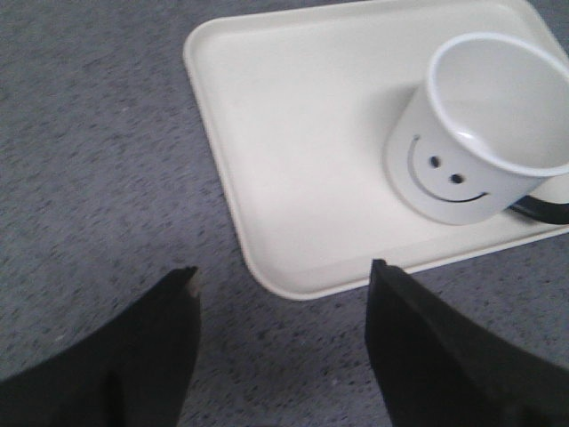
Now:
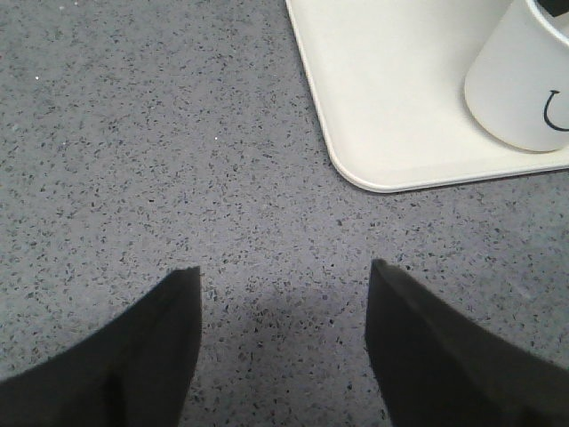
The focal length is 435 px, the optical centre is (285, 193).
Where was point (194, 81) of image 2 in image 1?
[88, 172]
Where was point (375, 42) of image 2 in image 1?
[293, 103]
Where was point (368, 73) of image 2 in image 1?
[286, 144]
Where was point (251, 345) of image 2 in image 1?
out of view
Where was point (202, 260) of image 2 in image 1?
hidden
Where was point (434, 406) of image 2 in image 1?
on the gripper
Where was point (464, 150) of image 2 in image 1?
[388, 231]
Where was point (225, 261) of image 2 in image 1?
hidden
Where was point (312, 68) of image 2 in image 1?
[225, 144]
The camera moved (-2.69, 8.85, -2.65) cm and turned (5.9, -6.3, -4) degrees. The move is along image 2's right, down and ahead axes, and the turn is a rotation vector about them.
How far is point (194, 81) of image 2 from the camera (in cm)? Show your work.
Same point in image 1: (88, 172)
Lens distortion: small
Corrected for the turn = (88, 172) rotated by (-5.9, 6.3, 4) degrees = (144, 205)
Parallax in y = 205 - 81 = 124 px
Pixels from centre = 205 - 193 = 12 px
Depth = (focal length * move down - pixels from centre * move ahead) / parallax = (435 * 8.85 - 12 * (-2.65)) / 124 = (3849.75 - (-31.8)) / 124 = 3881.55 / 124 = 31.3 cm
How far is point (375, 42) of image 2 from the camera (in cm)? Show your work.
Same point in image 1: (293, 103)
Lens distortion: small
Corrected for the turn = (293, 103) rotated by (-5.9, 6.3, 4) degrees = (345, 151)
Parallax in y = 151 - 42 = 109 px
Pixels from centre = 151 - 193 = -42 px
Depth = (focal length * move down - pixels from centre * move ahead) / parallax = (435 * 8.85 - (-42) * (-2.65)) / 109 = (3849.75 - 111.3) / 109 = 3738.45 / 109 = 34.3 cm
